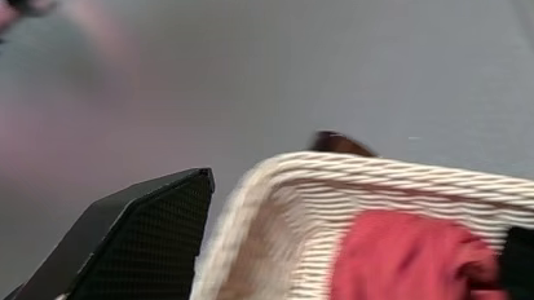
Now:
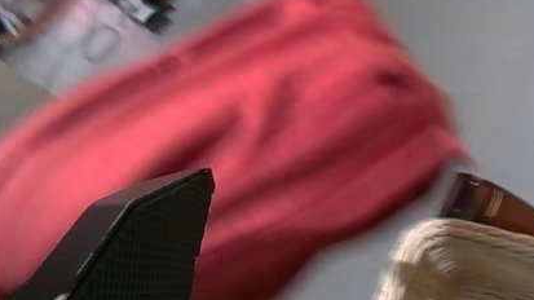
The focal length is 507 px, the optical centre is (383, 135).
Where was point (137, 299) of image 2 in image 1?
on the gripper
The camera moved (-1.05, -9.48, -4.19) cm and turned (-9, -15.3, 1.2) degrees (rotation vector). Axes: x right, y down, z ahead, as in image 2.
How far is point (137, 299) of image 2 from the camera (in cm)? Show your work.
In image 1: it moves with the camera, so can't triangulate
Estimated depth ~ 7.9 cm
